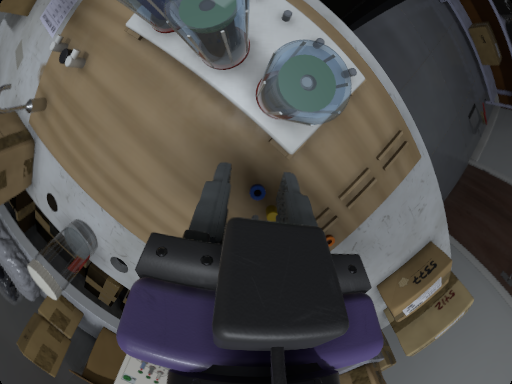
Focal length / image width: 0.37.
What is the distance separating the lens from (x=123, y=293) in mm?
619

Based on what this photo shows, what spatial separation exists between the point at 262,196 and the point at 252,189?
18 millimetres

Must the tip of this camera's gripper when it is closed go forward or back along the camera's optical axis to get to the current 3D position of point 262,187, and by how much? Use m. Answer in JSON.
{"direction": "forward", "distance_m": 0.105}

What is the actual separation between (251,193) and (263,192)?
17 millimetres

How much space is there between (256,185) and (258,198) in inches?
0.76

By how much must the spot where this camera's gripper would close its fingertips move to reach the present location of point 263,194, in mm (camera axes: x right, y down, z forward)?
(11, 12, 109)

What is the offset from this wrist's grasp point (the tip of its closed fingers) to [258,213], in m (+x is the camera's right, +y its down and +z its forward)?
(0.005, 0.041, 0.130)

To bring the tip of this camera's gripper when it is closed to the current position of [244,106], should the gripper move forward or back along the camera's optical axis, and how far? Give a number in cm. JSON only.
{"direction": "forward", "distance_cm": 4.6}

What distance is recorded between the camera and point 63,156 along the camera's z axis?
0.751 ft

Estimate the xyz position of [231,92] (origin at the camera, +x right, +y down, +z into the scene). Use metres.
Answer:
(-0.028, -0.113, 0.196)

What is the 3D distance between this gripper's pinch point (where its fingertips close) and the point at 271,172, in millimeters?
110

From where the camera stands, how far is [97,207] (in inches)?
11.28

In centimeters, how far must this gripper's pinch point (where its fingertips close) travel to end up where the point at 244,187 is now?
11.4

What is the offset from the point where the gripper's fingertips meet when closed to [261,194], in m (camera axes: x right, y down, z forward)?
(0.008, 0.012, 0.109)

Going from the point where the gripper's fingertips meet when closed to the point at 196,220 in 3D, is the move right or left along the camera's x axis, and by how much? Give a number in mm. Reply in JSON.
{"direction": "left", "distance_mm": 29}

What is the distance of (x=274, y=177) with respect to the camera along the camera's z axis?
0.27m

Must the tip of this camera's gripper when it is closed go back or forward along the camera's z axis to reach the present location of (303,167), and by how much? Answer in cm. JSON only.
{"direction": "forward", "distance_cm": 10.4}

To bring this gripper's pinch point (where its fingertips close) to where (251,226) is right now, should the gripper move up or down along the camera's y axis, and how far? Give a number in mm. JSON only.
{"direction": "down", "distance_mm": 18}

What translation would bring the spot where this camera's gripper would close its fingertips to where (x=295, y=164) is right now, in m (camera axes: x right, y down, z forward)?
(0.056, -0.030, 0.102)

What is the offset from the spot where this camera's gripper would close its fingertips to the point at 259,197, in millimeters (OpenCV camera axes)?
(6, 16, 111)
